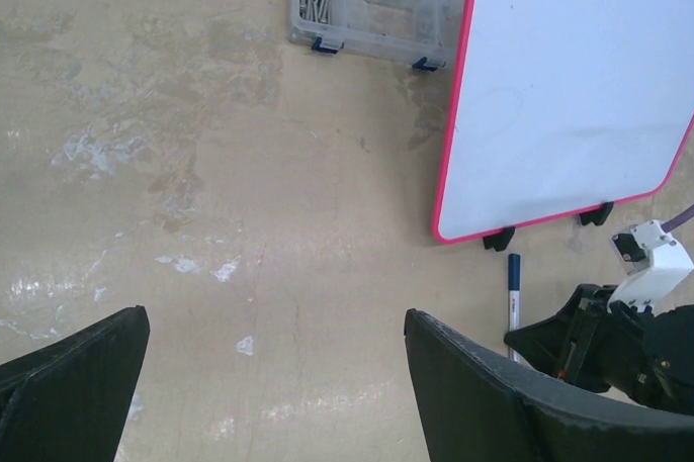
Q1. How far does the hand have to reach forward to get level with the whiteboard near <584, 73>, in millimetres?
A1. around 303 millimetres

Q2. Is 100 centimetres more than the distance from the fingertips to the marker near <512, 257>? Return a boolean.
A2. true

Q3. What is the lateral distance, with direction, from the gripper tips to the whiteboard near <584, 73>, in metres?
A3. 0.275 metres to the right

